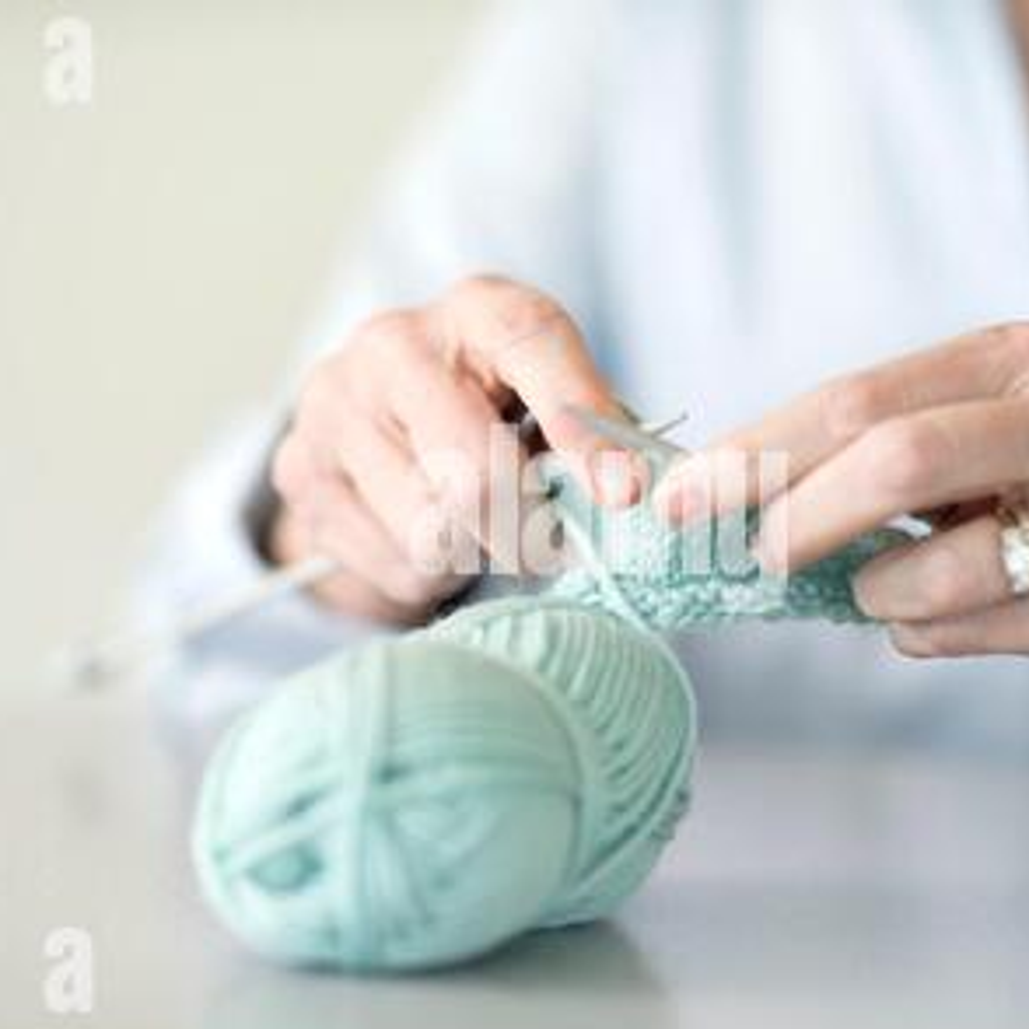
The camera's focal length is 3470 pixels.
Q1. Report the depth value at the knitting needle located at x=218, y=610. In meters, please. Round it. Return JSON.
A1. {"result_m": 0.71}

